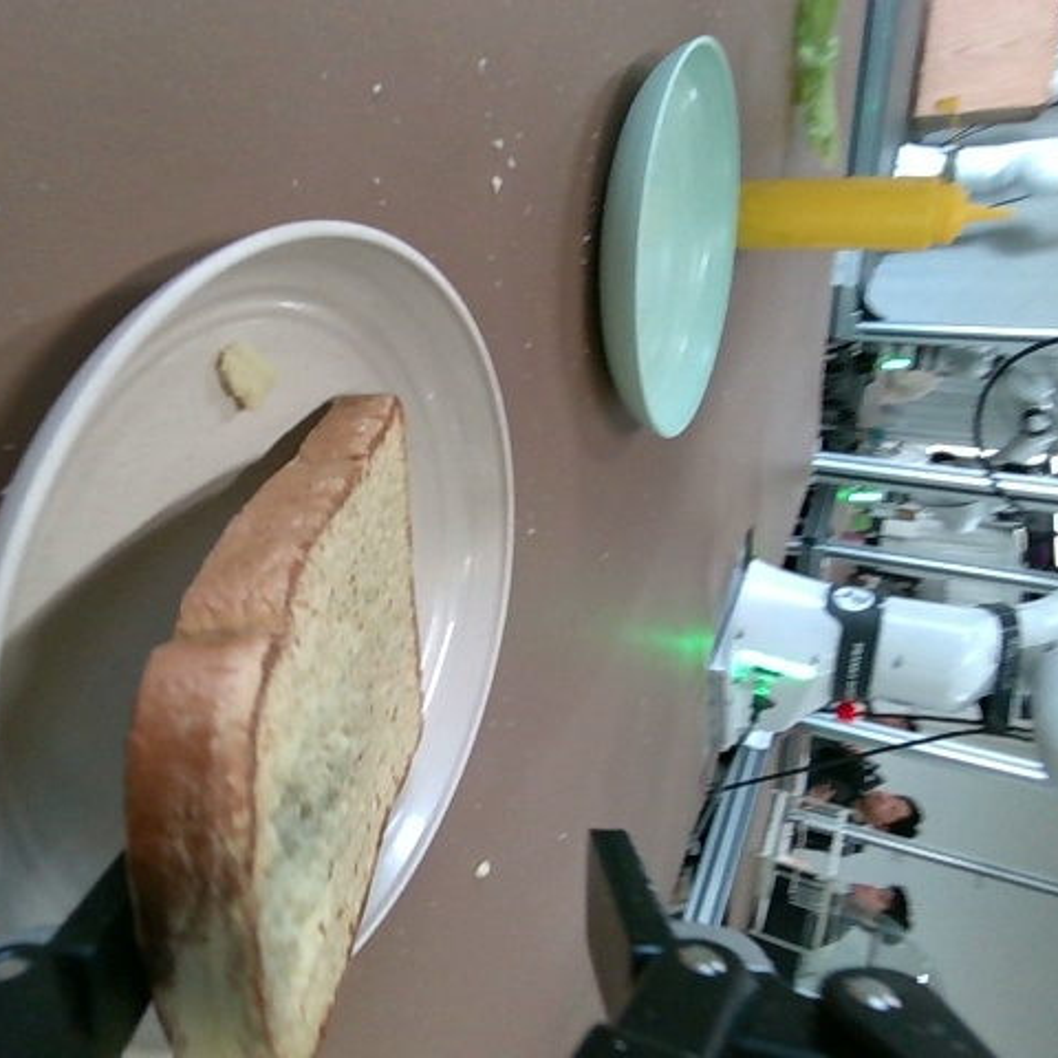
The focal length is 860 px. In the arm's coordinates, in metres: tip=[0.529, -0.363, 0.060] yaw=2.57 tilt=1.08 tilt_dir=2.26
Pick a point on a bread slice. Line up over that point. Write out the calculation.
Bread slice: at (278, 721)
Spot straight below the gripper: (352, 848)
Offset right in the picture ≈ -0.027 m
Offset up in the picture ≈ 0.047 m
Picture right, in the arm's axes = (cos(yaw), sin(yaw)) = (cos(2.57), sin(2.57)) = (-0.841, 0.541)
Picture up, in the arm's axes = (-sin(yaw), cos(yaw)) = (-0.541, -0.841)
Move = offset right × picture right + offset up × picture up = -0.027 × (-0.841, 0.541) + 0.047 × (-0.541, -0.841) = (-0.003, -0.054) m
New position = tip + move = (0.529, -0.363) + (-0.003, -0.054) = (0.526, -0.417) m
Distance to move = √((-0.003)² + (-0.054)²) = 0.054 m
Lined up to begin with (within 0.02 m)? 0.054 ≥ 0.02, so no
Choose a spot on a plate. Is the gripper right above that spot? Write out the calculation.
Plate: at (675, 177)
Spot straight below the gripper: (352, 848)
Offset right in the picture ≈ 0.392 m
Offset up in the picture ≈ 0.136 m
Picture right, in the arm's axes = (cos(yaw), sin(yaw)) = (cos(2.57), sin(2.57)) = (-0.841, 0.541)
Picture up, in the arm's axes = (-sin(yaw), cos(yaw)) = (-0.541, -0.841)
Move = offset right × picture right + offset up × picture up = 0.392 × (-0.841, 0.541) + 0.136 × (-0.541, -0.841) = (-0.403, 0.098) m
New position = tip + move = (0.529, -0.363) + (-0.403, 0.098) = (0.126, -0.265) m
Distance to move = √((-0.403)² + 0.098²) = 0.415 m
Lined up (within 0.02 m)? 0.415 ≥ 0.02, so no
